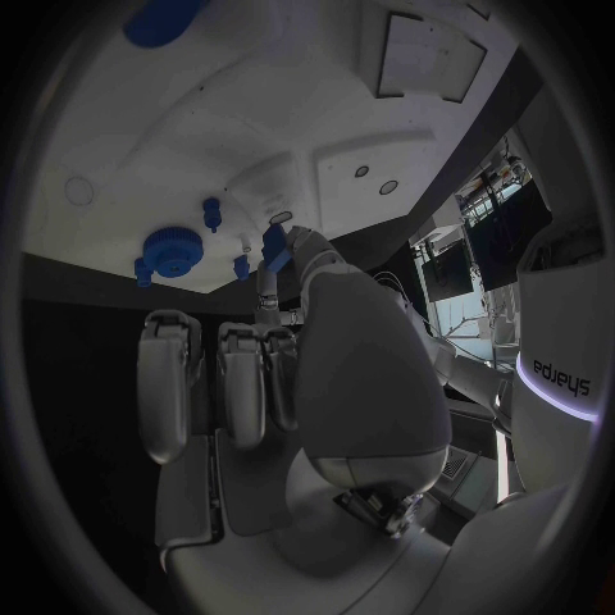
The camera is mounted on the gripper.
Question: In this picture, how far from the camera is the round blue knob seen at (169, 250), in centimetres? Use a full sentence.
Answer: The depth of the round blue knob seen at (169, 250) is 12.4 centimetres.

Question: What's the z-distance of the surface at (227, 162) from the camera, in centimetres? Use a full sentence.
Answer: The distance between the lens and the surface at (227, 162) is 9.2 centimetres.

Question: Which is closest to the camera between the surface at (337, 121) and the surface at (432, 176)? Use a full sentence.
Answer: Of the surface at (337, 121) and the surface at (432, 176), the camera is closer to the surface at (337, 121).

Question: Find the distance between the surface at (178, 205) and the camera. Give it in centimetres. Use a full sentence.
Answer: In this image, the depth of the surface at (178, 205) is roughly 10.4 centimetres.

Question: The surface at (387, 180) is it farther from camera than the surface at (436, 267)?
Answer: No

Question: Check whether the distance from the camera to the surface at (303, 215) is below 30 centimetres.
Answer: Yes

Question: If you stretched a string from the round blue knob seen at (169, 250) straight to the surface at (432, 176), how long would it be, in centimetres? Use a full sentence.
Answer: A straight line from the round blue knob seen at (169, 250) to the surface at (432, 176) would be 29.3 centimetres long.

